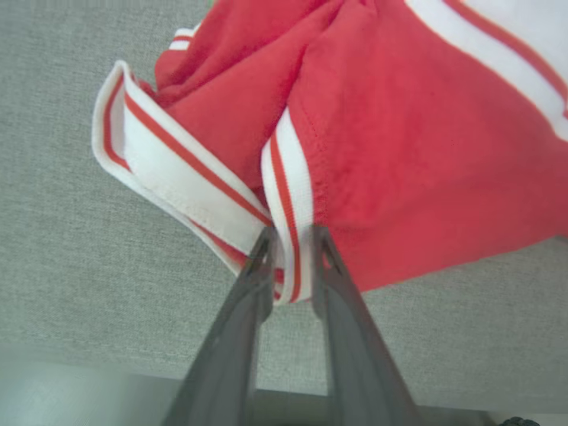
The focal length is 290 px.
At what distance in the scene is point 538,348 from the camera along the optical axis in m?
0.149

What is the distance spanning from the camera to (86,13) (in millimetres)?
146

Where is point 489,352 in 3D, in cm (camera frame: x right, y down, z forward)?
(11.3, 7.7, 14.7)

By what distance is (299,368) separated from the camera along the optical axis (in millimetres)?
143

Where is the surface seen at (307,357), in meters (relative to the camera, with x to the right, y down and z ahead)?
(0.012, 0.074, 0.143)

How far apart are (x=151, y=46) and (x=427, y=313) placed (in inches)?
7.77

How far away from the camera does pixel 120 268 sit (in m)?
0.137

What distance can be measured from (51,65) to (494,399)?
0.298 metres

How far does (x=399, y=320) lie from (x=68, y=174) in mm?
179

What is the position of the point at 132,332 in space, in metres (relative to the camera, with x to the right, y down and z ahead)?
(-0.074, 0.058, 0.136)

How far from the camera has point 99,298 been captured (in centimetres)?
13.5

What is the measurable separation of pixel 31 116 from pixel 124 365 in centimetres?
13.1

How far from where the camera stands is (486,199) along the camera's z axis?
0.435ft

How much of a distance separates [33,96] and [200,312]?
0.443 feet

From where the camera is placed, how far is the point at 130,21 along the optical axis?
14.6cm

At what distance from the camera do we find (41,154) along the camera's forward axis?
137 mm

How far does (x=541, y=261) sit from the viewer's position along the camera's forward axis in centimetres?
15.0

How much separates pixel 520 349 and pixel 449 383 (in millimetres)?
45
